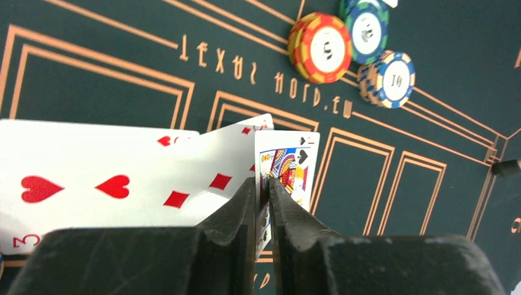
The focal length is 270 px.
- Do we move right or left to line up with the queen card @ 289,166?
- right
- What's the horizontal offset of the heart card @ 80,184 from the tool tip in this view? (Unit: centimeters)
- left: 9.0 centimetres
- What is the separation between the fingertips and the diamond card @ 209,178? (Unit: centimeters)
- 3.6 centimetres
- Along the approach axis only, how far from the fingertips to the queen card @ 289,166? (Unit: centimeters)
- 1.4 centimetres
